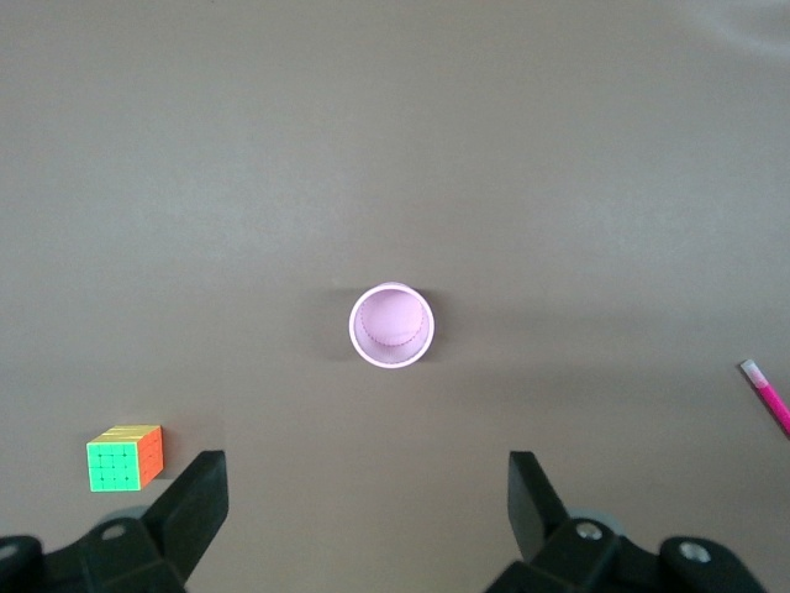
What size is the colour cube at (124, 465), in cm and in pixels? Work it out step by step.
Real size ≈ 8.0 cm
Opposite edges: (124, 425), (124, 491)
Size in the image = 491 - 425 = 66 px
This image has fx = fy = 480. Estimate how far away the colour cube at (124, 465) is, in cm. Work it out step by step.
Distance from the camera = focal length · real size / size in the image = 480 · 8.0 / 66 = 58.2 cm
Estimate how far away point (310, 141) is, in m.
0.584
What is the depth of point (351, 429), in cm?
61.9
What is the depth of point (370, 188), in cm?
59.0
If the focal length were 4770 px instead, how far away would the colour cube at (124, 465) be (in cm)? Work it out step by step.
Distance from the camera = focal length · real size / size in the image = 4770 · 8.0 / 66 = 578.2 cm
